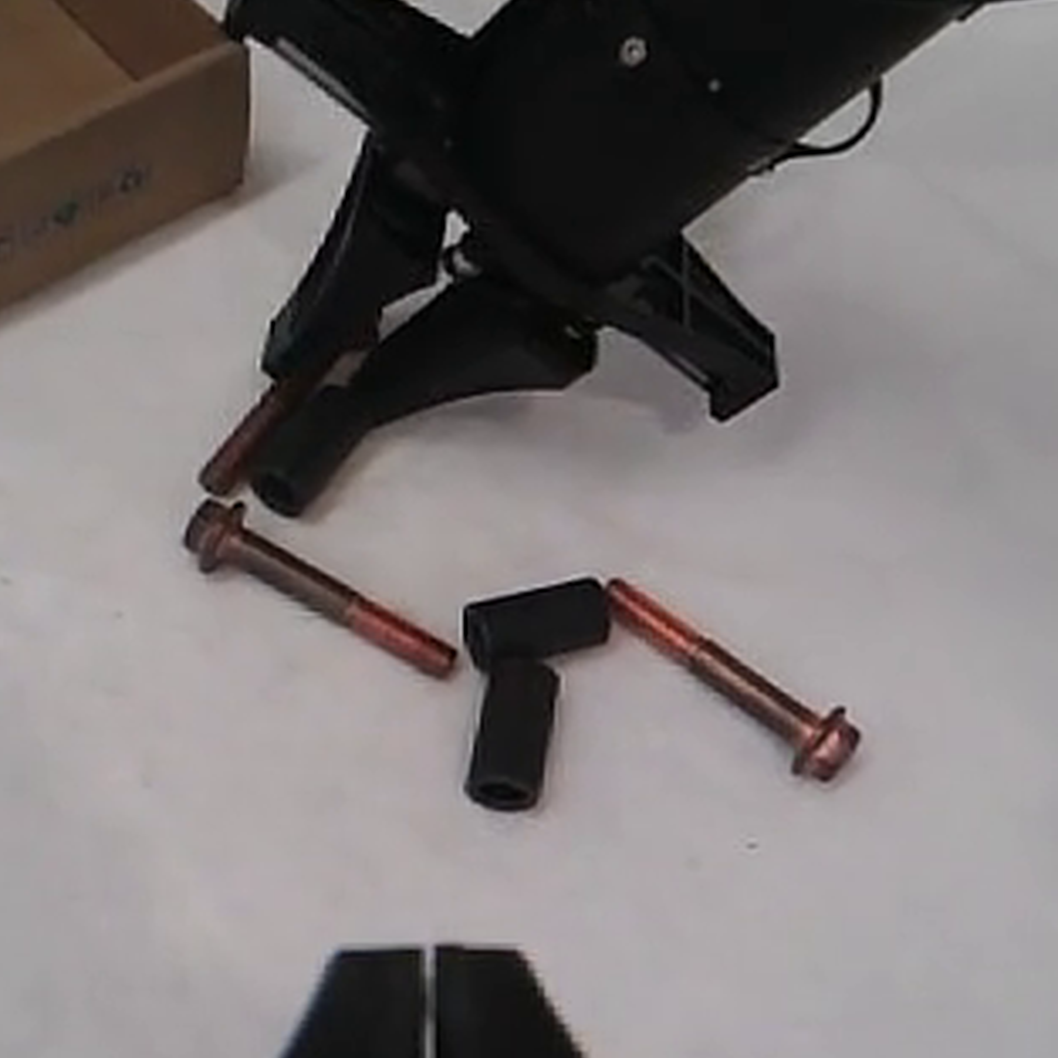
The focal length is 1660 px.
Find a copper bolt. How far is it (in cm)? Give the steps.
Position in the image: (826, 741)
Opposite edges: (648, 595), (846, 764)
Size in pixels = √((846 - 648)² + (764 - 595)²) = 260 px
Actual size ≈ 6.6 cm
Distance = focal length × actual size / size in pixels = 1660 × 6.6 / 260 = 42.1 cm
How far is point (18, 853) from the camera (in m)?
0.374
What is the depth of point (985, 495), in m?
0.459
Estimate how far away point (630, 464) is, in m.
0.449
